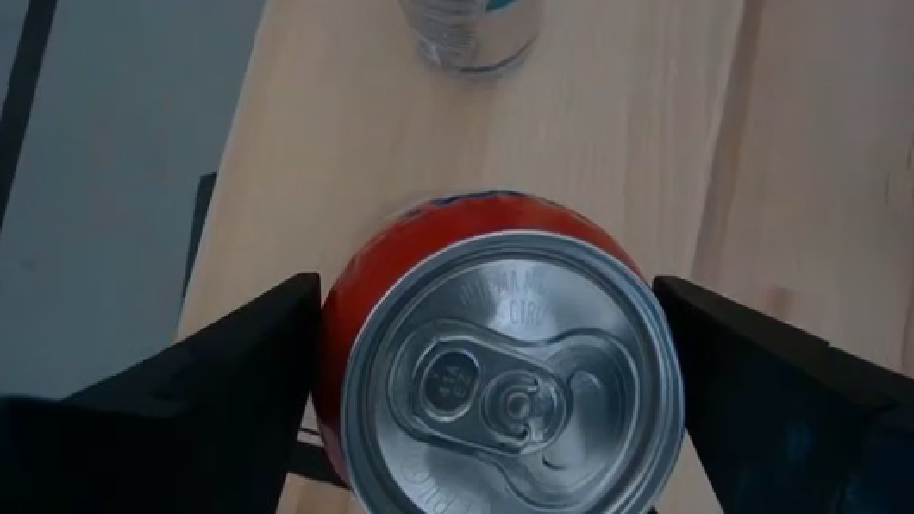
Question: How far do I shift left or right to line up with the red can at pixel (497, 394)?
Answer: 0.1 inches left.

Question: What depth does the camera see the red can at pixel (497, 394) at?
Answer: 3.4 inches.

